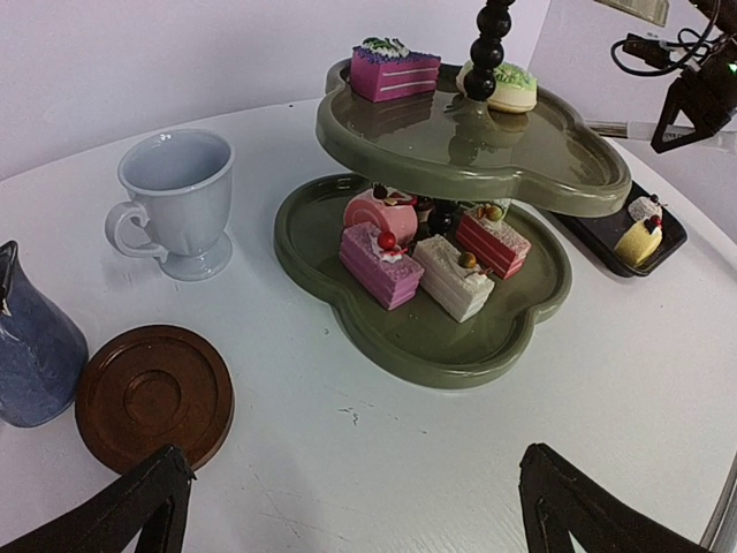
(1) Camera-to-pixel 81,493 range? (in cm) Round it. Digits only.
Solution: 17
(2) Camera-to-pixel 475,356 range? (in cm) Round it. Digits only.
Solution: 28
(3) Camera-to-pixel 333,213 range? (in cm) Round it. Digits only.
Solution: 37
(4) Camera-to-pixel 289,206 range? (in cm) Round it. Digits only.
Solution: 35
